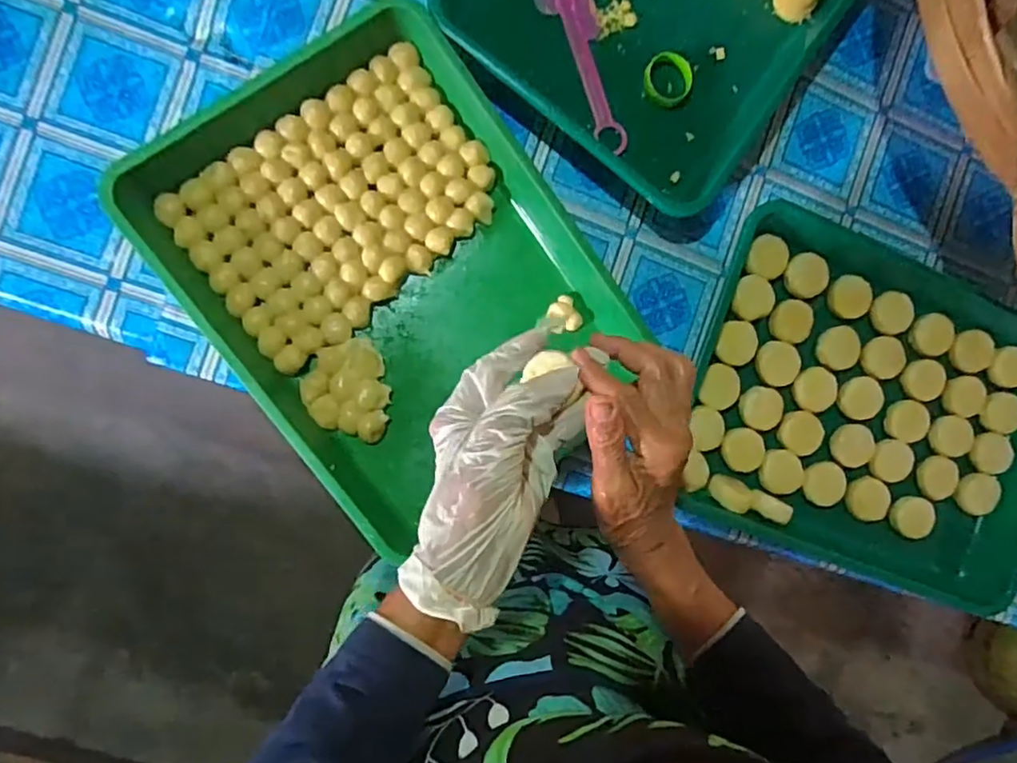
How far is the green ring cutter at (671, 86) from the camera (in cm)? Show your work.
Opposite edges: (668, 51), (668, 109)
Real size parallel to the image plane ≈ 5.0 cm
Size in pixels = 109 − 51 = 58 px
Focal length ≈ 620 px
Depth = focal length × real size / size in pixels = 620 × 5.0 / 58 = 53.4 cm
